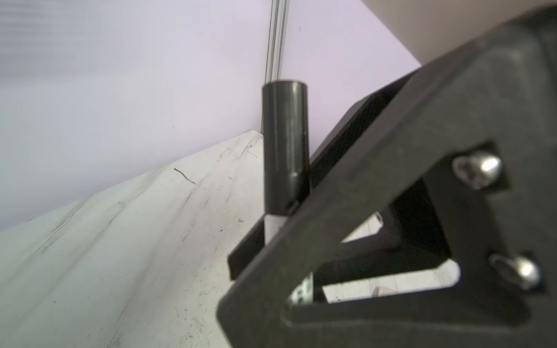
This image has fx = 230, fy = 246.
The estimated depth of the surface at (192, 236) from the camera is 38.6 centimetres.
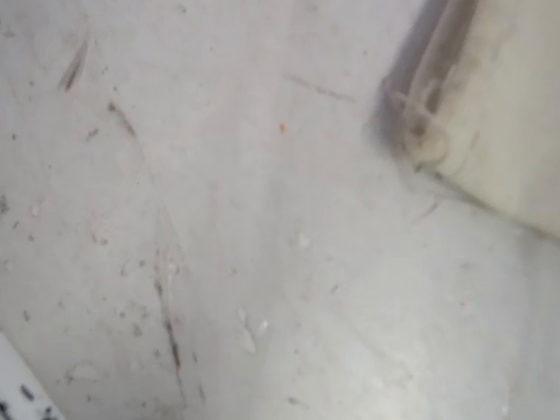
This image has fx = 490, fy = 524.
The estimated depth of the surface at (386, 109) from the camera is 10.8 centimetres.
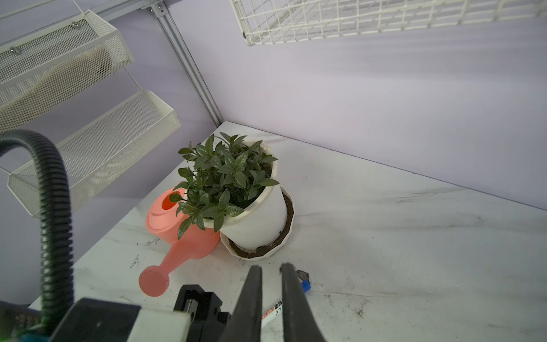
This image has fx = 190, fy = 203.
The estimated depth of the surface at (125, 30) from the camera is 48.8 centimetres.
